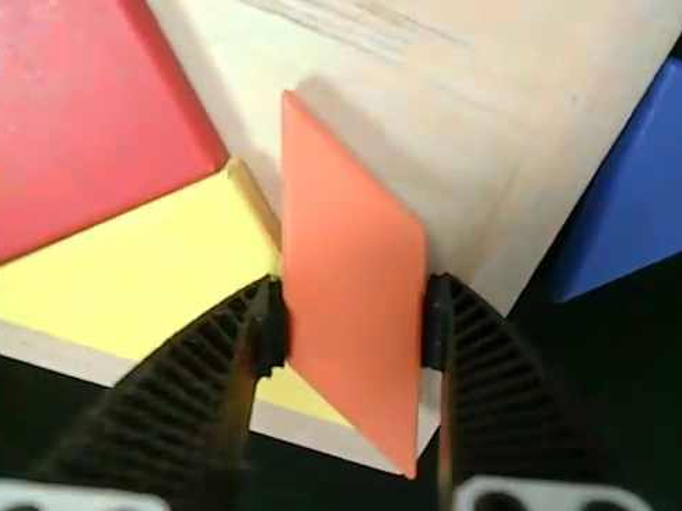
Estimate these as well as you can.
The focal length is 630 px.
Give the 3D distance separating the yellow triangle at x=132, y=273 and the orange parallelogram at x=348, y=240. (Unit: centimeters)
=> 4.3 centimeters.
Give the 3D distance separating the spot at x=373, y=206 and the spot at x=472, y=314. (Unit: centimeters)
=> 2.6 centimeters.
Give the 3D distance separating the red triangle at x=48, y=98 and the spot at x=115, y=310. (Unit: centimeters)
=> 4.4 centimeters.
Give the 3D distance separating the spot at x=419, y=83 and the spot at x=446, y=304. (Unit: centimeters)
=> 4.0 centimeters.
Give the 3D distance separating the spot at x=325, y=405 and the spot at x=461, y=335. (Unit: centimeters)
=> 4.4 centimeters.
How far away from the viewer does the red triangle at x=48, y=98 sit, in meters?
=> 0.107 meters.
